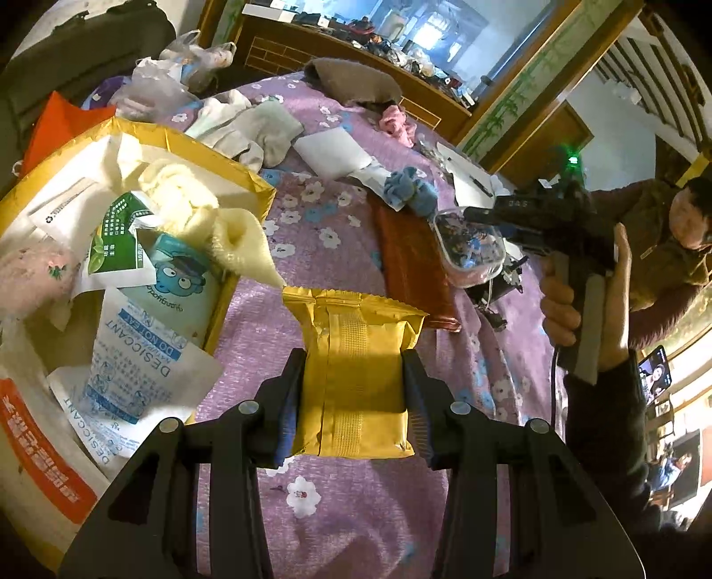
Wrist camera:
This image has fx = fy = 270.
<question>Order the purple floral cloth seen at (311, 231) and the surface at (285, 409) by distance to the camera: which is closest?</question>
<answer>The surface at (285, 409) is nearer.</answer>
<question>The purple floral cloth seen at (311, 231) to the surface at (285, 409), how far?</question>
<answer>I'd say 18.8 cm.</answer>
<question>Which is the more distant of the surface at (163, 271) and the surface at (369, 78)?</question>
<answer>The surface at (369, 78) is further.</answer>
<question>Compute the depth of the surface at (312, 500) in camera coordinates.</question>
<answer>Approximately 12.7 cm.</answer>
